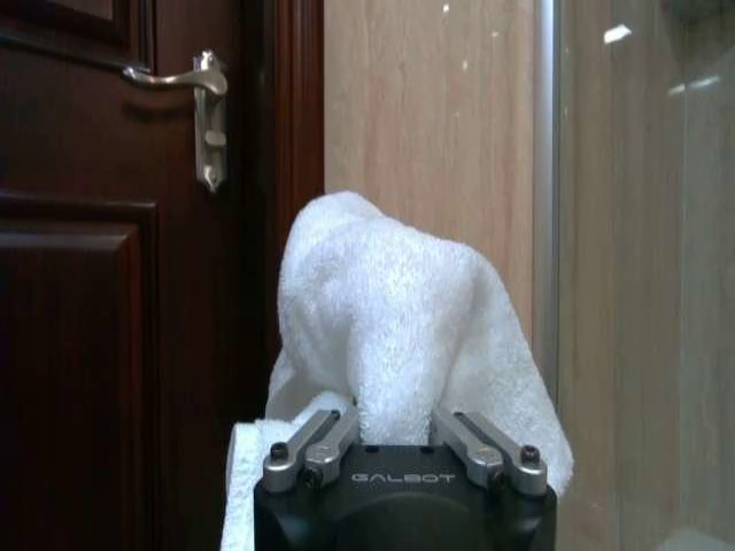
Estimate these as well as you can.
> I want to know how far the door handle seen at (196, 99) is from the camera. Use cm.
52.2 cm.
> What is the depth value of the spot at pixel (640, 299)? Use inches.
42.5 in.
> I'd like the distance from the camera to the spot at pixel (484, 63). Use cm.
70.0 cm.
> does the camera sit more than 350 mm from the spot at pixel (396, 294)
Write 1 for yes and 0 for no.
0
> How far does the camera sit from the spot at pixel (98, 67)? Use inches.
18.6 in.
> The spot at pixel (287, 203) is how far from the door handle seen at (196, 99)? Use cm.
17.8 cm.
